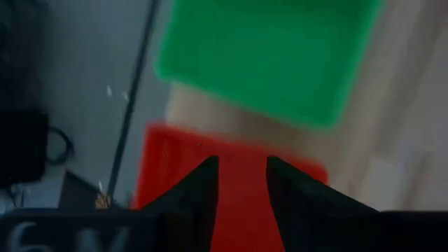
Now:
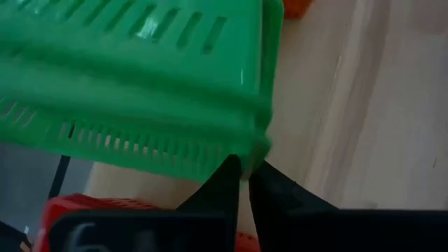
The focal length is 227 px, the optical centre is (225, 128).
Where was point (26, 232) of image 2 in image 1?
[100, 185]
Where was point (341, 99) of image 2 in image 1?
[401, 48]
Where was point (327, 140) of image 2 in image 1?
[382, 91]
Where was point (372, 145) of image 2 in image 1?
[434, 94]
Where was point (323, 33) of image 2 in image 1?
out of view
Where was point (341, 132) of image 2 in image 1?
[399, 82]
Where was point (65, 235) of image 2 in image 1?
on the gripper
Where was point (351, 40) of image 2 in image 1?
out of view
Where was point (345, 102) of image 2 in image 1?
[406, 50]
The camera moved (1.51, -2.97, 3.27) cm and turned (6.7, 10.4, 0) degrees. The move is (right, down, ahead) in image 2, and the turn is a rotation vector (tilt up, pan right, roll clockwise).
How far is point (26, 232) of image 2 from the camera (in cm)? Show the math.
Match in image 1: (100, 185)
Lens distortion: small
Corrected for the turn = (100, 185) rotated by (-6.7, -10.4, 0) degrees = (33, 224)
Disparity in y = 224 - 232 = -8 px, too small to triangulate
Depth ~ 139.1 cm
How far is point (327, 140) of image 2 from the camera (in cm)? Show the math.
Match in image 1: (382, 91)
Lens distortion: small
Corrected for the turn = (382, 91) rotated by (-6.7, -10.4, 0) degrees = (326, 120)
Disparity in y = 120 - 140 = -20 px
Pixels from centre = 120 - 128 = -8 px
Depth = (focal length * move down - pixels from centre * move ahead) / disparity = (227 * (-2.97) - (-8) * 3.27) / (-20) = (-674.19 - (-26.16)) / (-20) = -648.03 / (-20) = 32.4 cm
